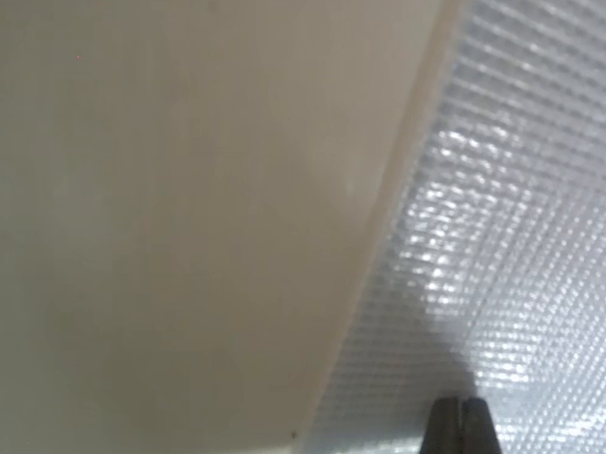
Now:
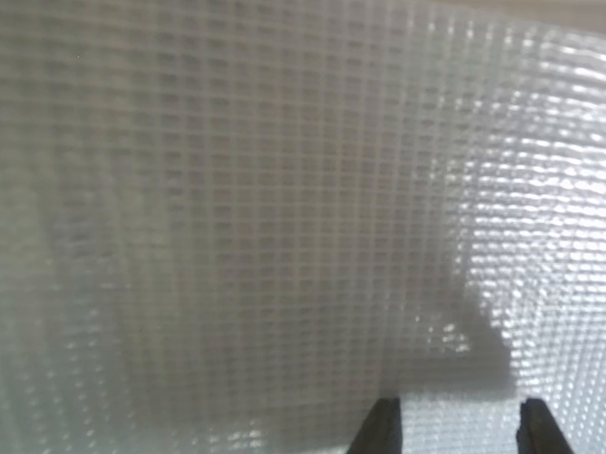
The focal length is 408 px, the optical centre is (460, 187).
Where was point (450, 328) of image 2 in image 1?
moved
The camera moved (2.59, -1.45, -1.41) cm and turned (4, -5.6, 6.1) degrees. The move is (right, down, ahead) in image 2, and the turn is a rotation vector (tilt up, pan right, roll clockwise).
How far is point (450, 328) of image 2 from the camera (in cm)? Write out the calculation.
Match in image 1: it moved, so can't triangulate
Estimated depth ≈ 9.1 cm
